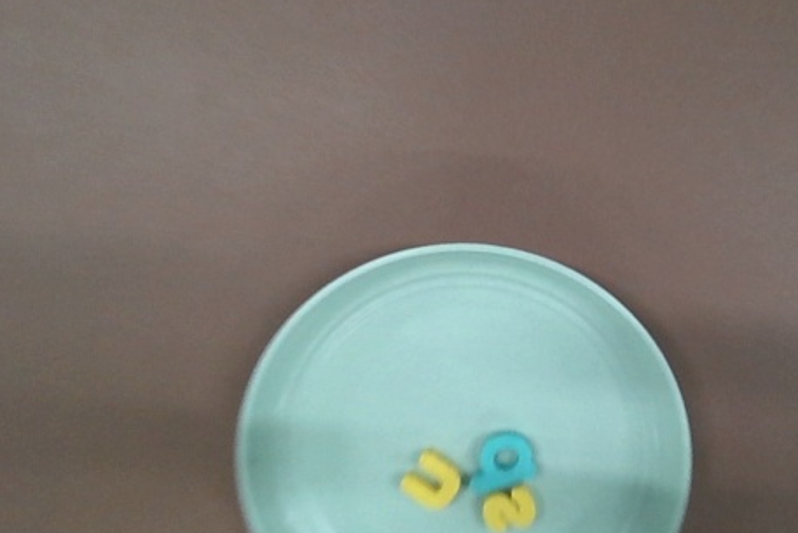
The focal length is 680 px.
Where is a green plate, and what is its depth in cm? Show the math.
Pixel: (440, 346)
Edges: (236, 458), (690, 458)
Size in pixels = 690 - 236 = 454 px
Actual size ≈ 20.0 cm
Depth = focal length · actual size / size in pixels = 680 · 20.0 / 454 = 30.0 cm
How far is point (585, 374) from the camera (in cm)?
30.6
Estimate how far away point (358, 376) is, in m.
0.31
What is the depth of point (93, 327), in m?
0.31
